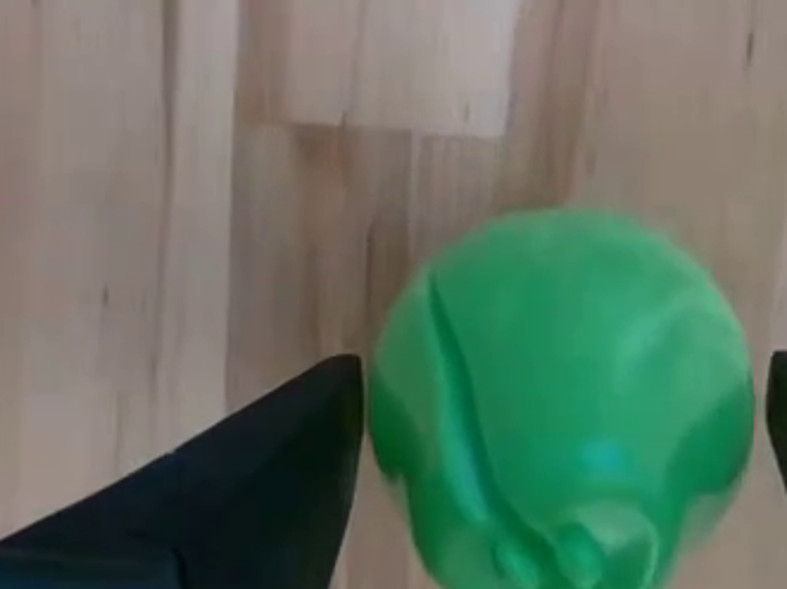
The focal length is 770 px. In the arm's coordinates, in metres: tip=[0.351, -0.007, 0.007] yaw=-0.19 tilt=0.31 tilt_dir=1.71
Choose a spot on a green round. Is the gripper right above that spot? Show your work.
Green round: pixel (564, 414)
Spot straight below the gripper: (574, 384)
Error right in the picture ~ 0.000 m
Error up in the picture ~ 0.006 m (measured parallel to the ground, though from here the point appears below the landing spot)
Picture right, in the arm's axes = (cos(yaw), sin(yaw)) = (cos(-0.19), sin(-0.19)) = (0.982, -0.189)
Picture up, in the arm's axes = (-sin(yaw), cos(yaw)) = (0.189, 0.982)
Move = error right * picture right + error up * picture up = 0.000 * (0.982, -0.189) + 0.006 * (0.189, 0.982) = (0.001, 0.006) m
Target = tip + move = (0.351, -0.007) + (0.001, 0.006) = (0.352, -0.001) m
Distance to move = sqrt(0.001**2 + 0.006**2) = 0.006 m
Lined up (within 0.02 m)? 0.006 < 0.02, so yes
